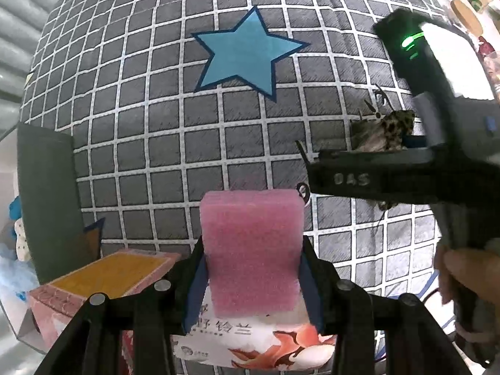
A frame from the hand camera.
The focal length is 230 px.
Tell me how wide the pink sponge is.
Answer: roughly 43 millimeters
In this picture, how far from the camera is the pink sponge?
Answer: roughly 96 millimeters
